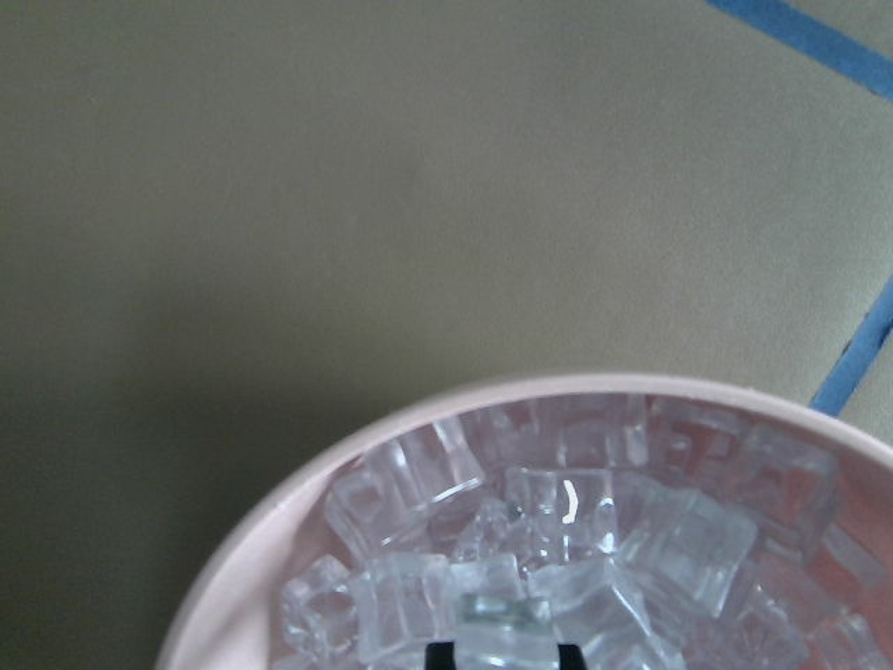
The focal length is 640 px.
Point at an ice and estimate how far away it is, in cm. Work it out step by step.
Position in the image: (500, 631)
Edge pixels: (456, 632), (551, 632)
Span in pixels = 551 - 456 = 95 px
True span ≈ 2.2 cm
Distance from the camera = focal length · true span / span in pixels = 640 · 2.2 / 95 = 14.8 cm
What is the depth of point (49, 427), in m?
0.237
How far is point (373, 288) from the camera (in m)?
0.220
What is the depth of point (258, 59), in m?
0.210
